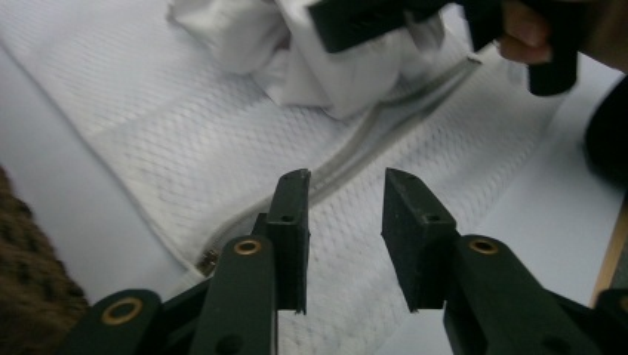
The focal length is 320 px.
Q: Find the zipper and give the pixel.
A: (348, 173)
